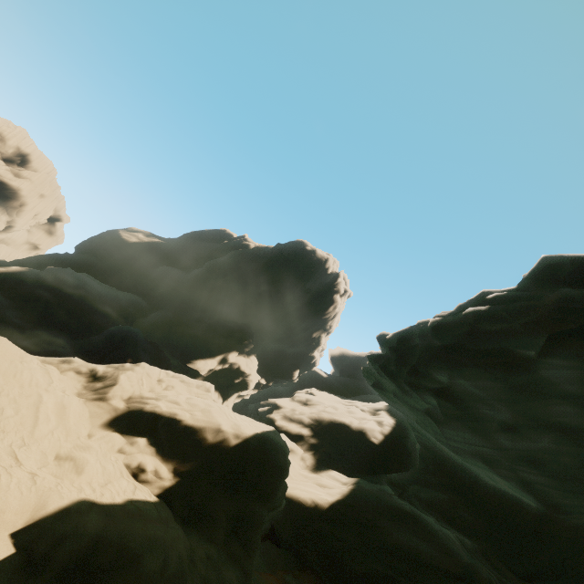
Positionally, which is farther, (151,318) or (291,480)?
(151,318)

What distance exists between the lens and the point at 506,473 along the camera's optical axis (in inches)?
520

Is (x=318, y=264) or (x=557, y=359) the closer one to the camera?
(x=557, y=359)

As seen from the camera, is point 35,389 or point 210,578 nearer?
point 210,578

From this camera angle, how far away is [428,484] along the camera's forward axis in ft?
57.0

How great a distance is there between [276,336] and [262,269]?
11.9 m

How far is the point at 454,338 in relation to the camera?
973 cm

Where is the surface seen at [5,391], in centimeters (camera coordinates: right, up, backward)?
(-828, -287, -845)

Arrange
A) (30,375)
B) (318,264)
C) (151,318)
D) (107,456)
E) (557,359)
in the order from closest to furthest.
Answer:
(107,456) < (557,359) < (30,375) < (151,318) < (318,264)

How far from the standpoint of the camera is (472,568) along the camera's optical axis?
53.8 feet

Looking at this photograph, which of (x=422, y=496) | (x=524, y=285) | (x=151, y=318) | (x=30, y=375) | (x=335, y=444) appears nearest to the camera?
(x=30, y=375)

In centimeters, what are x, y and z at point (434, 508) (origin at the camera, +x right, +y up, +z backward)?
(749, -1136, -1531)

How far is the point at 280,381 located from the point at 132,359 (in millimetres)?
29763

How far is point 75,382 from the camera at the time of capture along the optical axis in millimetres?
10797

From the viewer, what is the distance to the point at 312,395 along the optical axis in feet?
137

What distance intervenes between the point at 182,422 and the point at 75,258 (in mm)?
42858

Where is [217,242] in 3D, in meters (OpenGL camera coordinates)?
(-15.03, 10.05, -59.00)

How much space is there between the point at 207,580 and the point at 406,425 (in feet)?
105

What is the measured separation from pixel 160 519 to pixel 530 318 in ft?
38.1

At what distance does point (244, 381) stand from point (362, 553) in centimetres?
2141

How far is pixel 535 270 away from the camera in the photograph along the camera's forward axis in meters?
11.8

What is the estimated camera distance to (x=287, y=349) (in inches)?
1917

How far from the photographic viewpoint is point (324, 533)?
19.0 m
